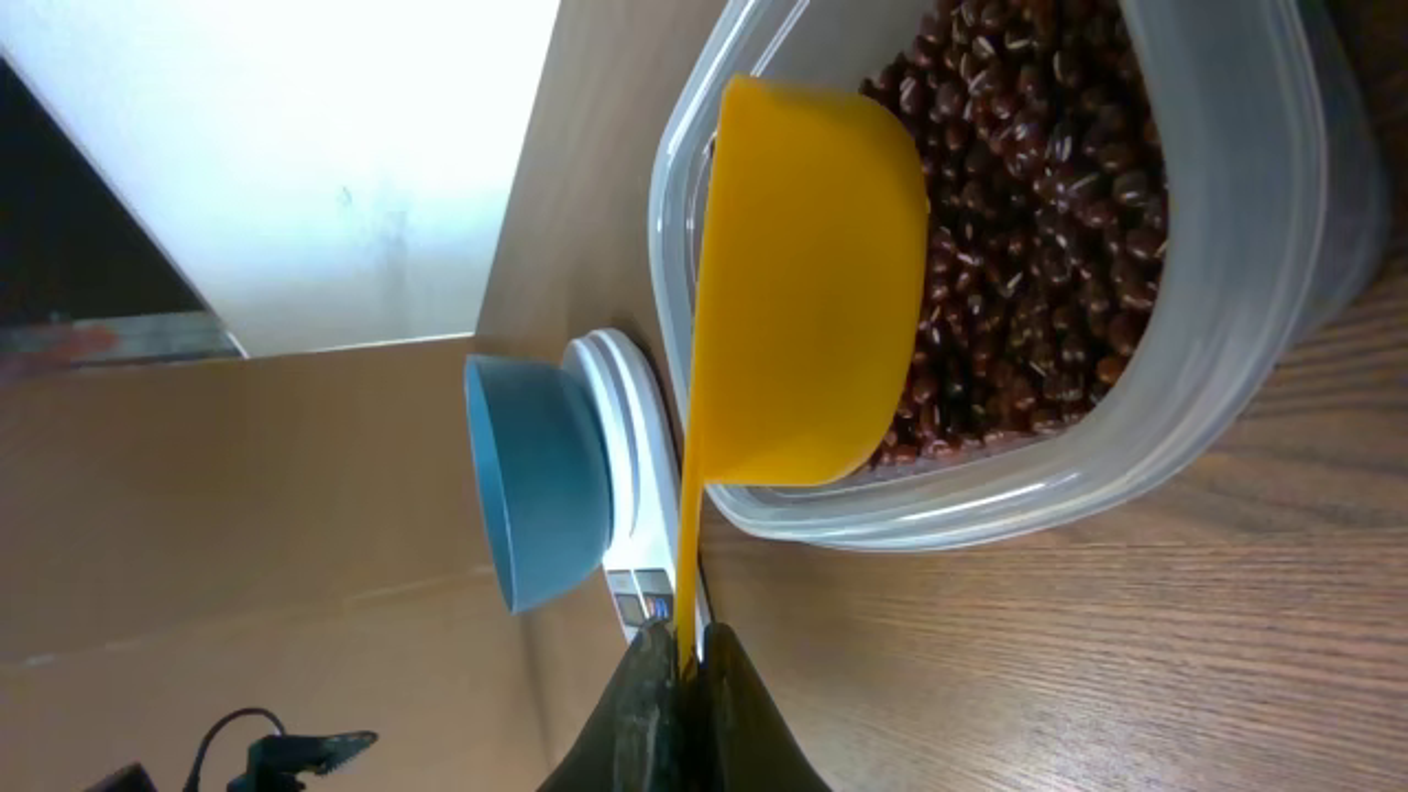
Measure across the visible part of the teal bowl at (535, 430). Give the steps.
Actual size: about 14.1 cm
Edges: (525, 362), (560, 593)
Apparent size = sqrt((560 - 525)^2 + (593 - 362)^2) = 234 px
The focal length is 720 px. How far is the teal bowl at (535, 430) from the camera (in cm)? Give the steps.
Depth = focal length * actual size / apparent size = 720 * 14.1 / 234 = 43.4 cm
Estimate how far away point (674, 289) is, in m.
0.217
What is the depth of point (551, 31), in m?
0.580
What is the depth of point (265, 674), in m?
1.048
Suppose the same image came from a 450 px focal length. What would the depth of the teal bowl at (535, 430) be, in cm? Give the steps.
Depth = focal length * actual size / apparent size = 450 * 14.1 / 234 = 27.1 cm
